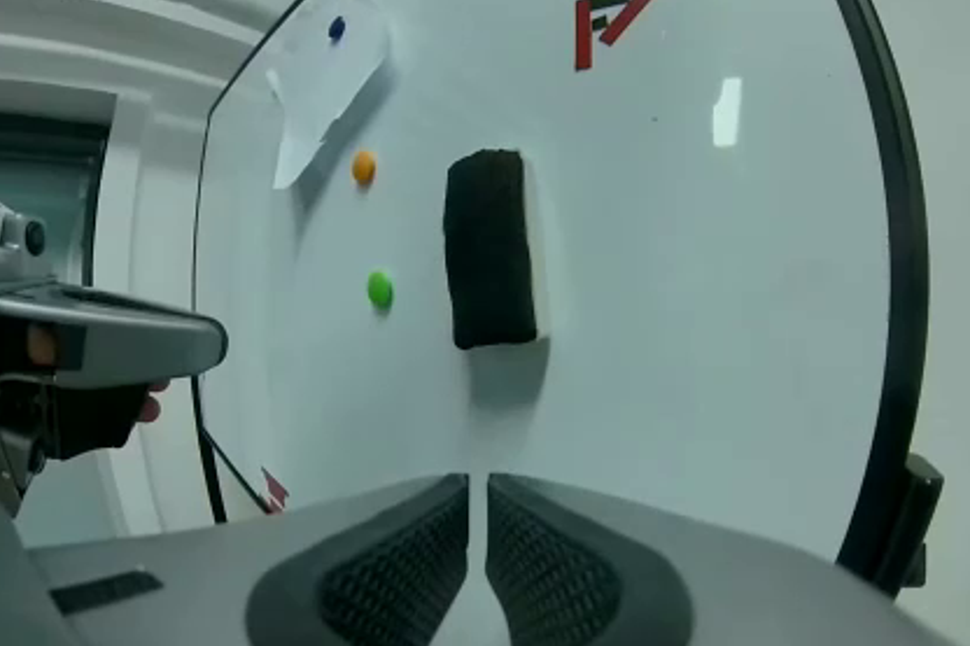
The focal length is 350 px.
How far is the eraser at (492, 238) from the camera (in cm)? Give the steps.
True size ≈ 11.1 cm
Endpoints: (484, 149), (502, 347)
Size in pixels = √((502 − 484)² + (347 − 149)²) = 199 px
Distance from the camera = focal length × true size ÷ size in pixels = 350 × 11.1 ÷ 199 = 19.5 cm
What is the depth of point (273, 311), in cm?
44.5
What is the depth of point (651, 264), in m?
0.170
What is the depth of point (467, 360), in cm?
24.1
